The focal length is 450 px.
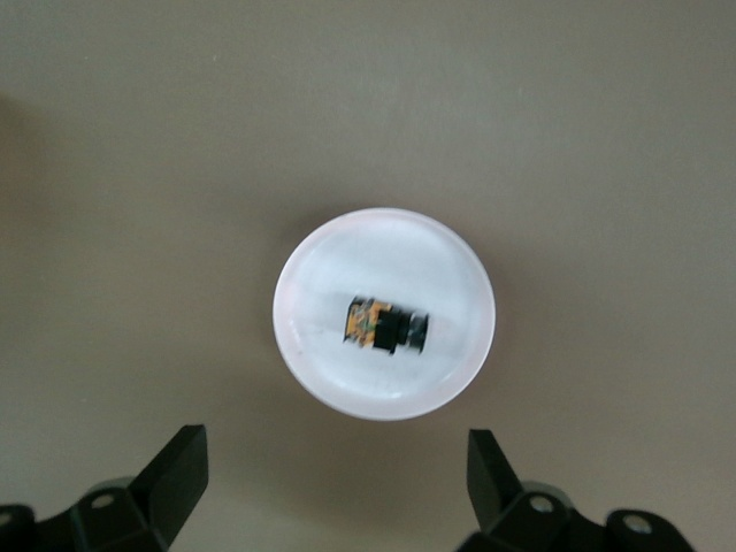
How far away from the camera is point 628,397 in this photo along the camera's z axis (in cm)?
38.6

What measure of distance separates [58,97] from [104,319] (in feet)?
0.642

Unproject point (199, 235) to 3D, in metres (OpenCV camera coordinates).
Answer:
(-0.149, -0.037, 0.386)

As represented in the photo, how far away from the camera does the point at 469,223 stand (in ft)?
1.195

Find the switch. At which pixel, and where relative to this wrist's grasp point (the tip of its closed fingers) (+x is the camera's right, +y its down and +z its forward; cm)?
[384,328], offset (2.2, -1.9, 19.5)

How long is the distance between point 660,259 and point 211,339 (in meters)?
0.391

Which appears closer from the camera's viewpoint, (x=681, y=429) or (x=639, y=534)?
(x=639, y=534)

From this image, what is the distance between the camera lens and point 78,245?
1.307 feet

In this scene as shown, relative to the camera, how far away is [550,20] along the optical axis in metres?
0.326

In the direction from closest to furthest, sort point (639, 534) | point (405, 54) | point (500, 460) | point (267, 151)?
1. point (639, 534)
2. point (500, 460)
3. point (405, 54)
4. point (267, 151)

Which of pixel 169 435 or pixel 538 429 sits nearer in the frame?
pixel 538 429

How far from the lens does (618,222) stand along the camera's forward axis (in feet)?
1.161

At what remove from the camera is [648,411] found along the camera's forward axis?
0.387 m

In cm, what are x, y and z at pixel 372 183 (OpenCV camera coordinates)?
(0.1, -7.7, 36.4)

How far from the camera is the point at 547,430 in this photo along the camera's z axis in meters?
0.399

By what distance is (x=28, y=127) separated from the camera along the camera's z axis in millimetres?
378

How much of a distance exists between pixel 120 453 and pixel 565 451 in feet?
1.416

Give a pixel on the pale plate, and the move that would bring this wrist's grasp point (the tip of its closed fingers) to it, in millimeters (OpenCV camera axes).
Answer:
(328,380), offset (-27, 32, 236)

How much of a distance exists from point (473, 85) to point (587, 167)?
0.359 feet
